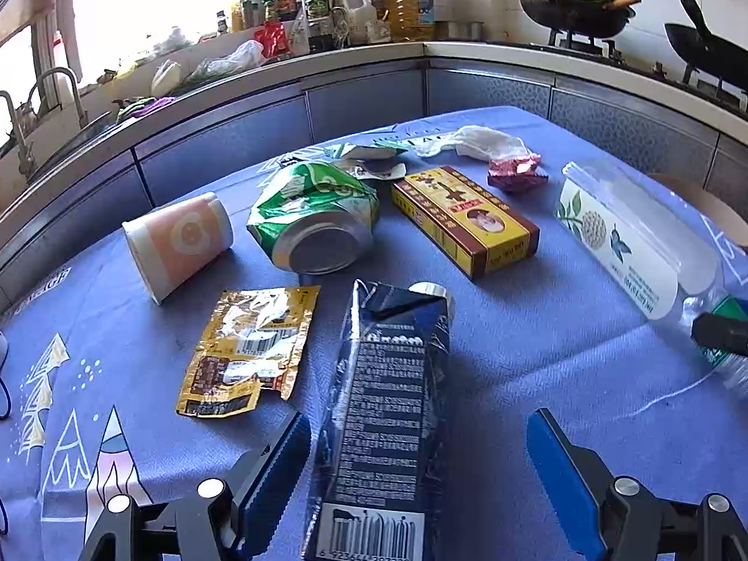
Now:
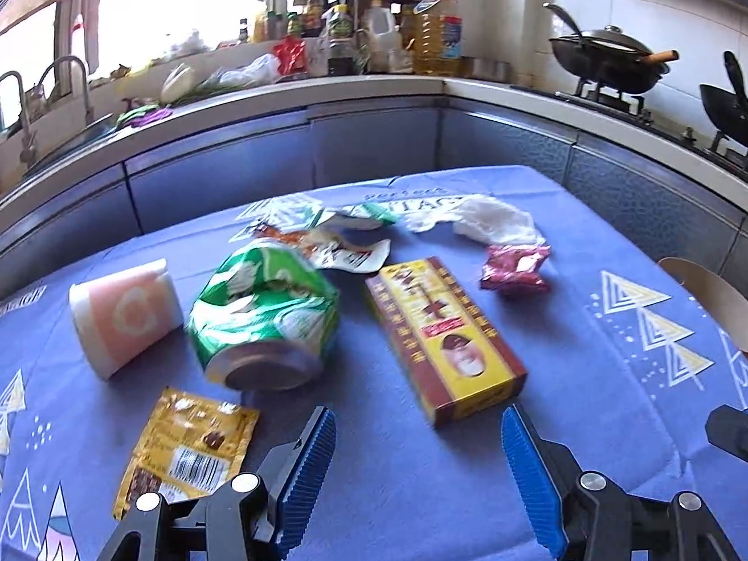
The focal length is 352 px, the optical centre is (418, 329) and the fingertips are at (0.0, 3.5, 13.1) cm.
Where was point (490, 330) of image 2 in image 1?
[503, 205]
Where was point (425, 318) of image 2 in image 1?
[450, 201]
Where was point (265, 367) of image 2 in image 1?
[328, 235]
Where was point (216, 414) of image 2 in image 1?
[278, 296]
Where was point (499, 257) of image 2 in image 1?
[500, 165]
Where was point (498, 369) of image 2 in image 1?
[515, 227]
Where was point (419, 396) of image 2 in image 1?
[453, 256]
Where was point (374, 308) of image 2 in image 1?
[404, 205]
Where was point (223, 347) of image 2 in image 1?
[288, 225]
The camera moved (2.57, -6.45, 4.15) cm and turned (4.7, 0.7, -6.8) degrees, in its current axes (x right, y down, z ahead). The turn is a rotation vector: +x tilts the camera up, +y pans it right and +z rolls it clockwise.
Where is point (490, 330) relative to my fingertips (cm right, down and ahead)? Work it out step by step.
In image 1: (503, 205)
Lens distortion: too large to triangulate
Depth: about 21.2 cm
Right of the camera = (x - centre x) * depth / focal length = (490 - 418) * 21.2 / 352 = 4.3 cm
Down from the camera = (y - centre y) * depth / focal length = (330 - 329) * 21.2 / 352 = 0.1 cm
From the fingertips = (right, down, depth) - fingertips = (4.3, 0.1, 21.2) - (0.0, 3.5, 13.1) = (4.3, -3.4, 8.1) cm
Is that point where the fingertips would close? no
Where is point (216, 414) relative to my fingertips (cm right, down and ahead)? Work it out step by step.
In image 1: (278, 296)
Lens distortion: too large to triangulate
Depth: about 18.0 cm
Right of the camera: about -12.0 cm
Down from the camera: about 5.1 cm
From the fingertips = (right, down, depth) - fingertips = (-12.0, 5.1, 18.0) - (0.0, 3.5, 13.1) = (-12.0, 1.6, 4.9) cm
Is that point where the fingertips would close? no
